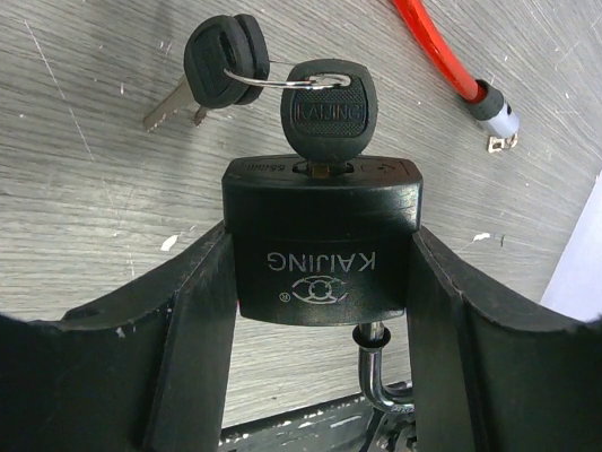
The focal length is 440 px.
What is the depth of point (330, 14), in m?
0.21
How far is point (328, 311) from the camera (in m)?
0.13
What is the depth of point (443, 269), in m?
0.10
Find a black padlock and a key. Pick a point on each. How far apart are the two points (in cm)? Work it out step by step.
Black padlock: pixel (321, 243), depth ~ 12.2 cm
Key: pixel (329, 124), depth ~ 11.9 cm
Offset across the image ~ 3.2 cm
Depth offset = 12.2 - 11.9 = 0.3 cm
Straight-line distance = sqrt(offset across the image**2 + depth offset**2) = sqrt(3.2**2 + 0.3**2) = 3.2 cm
